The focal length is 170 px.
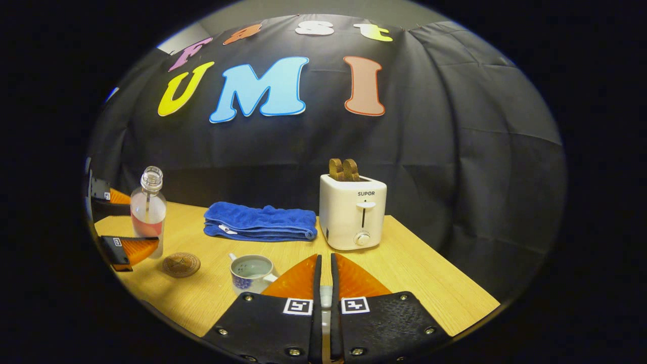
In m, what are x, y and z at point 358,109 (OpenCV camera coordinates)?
(0.116, -0.302, 0.494)

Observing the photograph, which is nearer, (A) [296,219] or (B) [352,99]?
(A) [296,219]

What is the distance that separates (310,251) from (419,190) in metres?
0.440

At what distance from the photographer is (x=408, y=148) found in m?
0.524

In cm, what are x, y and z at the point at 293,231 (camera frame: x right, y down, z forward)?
(-7.2, 12.0, 36.1)

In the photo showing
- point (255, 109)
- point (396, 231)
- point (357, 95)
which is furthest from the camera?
point (357, 95)

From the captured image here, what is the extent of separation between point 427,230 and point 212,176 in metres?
0.814

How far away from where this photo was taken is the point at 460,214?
0.390 meters

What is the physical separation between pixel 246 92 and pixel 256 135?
0.199 meters

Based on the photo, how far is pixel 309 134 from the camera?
0.491 m

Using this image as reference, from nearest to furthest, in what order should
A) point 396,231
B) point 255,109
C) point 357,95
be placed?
point 396,231 < point 255,109 < point 357,95

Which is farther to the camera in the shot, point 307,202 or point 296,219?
point 307,202

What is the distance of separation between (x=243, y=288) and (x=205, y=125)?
1.954 feet

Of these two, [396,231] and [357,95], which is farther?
[357,95]

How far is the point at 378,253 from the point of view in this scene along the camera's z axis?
0.301 metres

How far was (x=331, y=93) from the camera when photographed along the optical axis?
471 mm

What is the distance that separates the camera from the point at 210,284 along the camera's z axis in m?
0.160

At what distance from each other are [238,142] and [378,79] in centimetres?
58.8

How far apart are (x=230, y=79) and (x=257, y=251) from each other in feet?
2.209

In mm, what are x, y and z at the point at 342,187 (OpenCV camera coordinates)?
(34, 3, 296)

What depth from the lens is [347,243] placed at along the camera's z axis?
0.311 m

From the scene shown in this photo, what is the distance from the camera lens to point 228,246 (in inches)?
11.55

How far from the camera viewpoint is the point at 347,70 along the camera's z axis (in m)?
0.460
